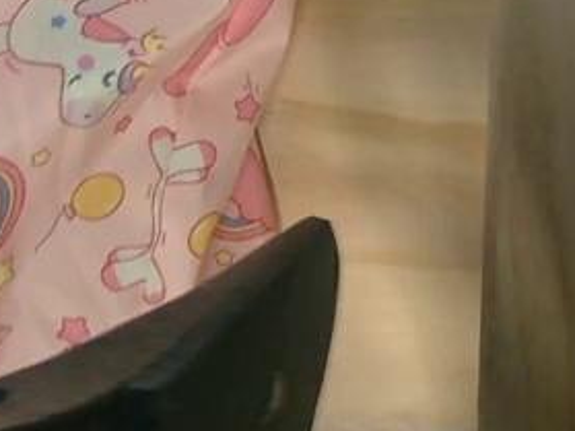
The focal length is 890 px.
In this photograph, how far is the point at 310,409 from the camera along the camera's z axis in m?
0.137

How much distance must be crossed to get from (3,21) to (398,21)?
12.1 centimetres

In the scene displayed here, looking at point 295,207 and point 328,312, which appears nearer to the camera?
point 328,312

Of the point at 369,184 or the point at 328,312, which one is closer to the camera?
the point at 328,312

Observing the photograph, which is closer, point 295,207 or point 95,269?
point 95,269

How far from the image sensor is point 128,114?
11.26 inches

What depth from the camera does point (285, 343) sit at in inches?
4.87

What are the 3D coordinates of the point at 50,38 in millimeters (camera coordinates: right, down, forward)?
(-63, -49, 265)

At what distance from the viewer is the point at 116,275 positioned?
0.983 ft

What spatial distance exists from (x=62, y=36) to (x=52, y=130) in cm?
2.6

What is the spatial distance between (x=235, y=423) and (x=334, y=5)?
0.757 feet

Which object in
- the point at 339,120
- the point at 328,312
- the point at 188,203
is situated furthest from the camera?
the point at 339,120

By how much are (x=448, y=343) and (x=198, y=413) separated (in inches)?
9.61

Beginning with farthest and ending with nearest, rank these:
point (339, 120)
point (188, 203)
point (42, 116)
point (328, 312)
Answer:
point (339, 120)
point (188, 203)
point (42, 116)
point (328, 312)

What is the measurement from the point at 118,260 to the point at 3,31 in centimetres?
7.6

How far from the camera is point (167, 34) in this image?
0.266 meters

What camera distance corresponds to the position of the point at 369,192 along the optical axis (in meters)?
0.325

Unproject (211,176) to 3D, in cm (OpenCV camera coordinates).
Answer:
(-2.2, -1.3, 29.7)

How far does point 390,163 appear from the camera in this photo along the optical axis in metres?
0.320

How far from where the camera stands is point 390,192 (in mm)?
323

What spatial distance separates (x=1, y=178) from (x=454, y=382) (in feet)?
0.548

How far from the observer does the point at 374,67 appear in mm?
314

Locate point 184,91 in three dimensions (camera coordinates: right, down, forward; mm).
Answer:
(-31, -39, 293)
